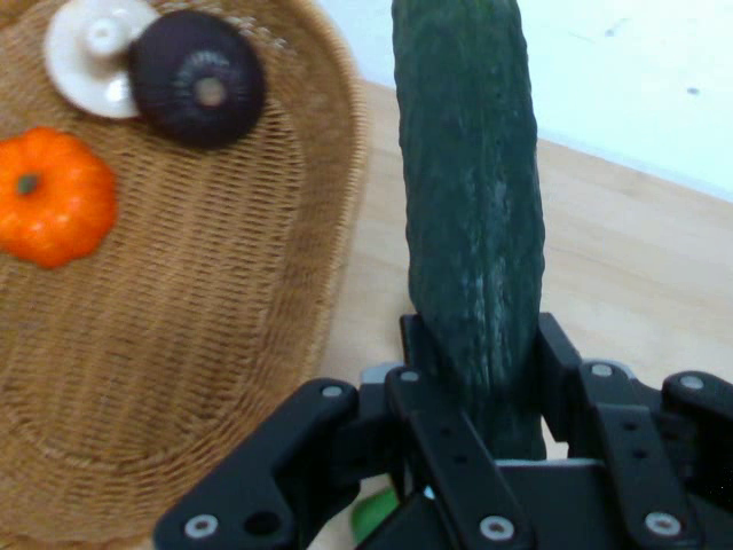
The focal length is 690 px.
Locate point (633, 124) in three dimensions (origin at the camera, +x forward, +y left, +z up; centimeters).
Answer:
(45.7, -17.4, 9.8)

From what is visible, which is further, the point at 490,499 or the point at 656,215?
the point at 656,215

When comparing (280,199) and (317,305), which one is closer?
(317,305)

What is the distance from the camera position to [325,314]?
34.7 cm

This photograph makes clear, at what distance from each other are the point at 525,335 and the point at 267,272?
10.68 inches

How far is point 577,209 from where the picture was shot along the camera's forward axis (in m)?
0.429

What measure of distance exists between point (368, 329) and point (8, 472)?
8.55 inches

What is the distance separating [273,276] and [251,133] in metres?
0.096

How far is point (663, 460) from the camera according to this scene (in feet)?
0.350

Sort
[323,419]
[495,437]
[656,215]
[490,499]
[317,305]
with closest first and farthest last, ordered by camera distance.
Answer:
[490,499]
[323,419]
[495,437]
[317,305]
[656,215]

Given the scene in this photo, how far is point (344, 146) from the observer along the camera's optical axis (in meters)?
0.387

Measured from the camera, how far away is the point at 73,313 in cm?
41.8

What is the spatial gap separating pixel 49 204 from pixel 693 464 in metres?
0.368

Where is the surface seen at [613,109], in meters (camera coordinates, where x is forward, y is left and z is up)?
(0.461, -0.163, 0.109)

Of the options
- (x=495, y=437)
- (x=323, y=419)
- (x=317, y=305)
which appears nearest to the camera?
(x=323, y=419)

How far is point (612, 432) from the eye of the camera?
11.5 centimetres

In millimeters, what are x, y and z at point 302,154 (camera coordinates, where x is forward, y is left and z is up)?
(431, 40, 75)

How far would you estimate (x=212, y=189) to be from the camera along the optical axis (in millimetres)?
439

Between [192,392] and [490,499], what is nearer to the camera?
[490,499]

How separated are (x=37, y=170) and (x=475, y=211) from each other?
1.067 ft

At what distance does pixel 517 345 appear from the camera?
0.552ft

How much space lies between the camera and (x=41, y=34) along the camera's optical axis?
436 mm
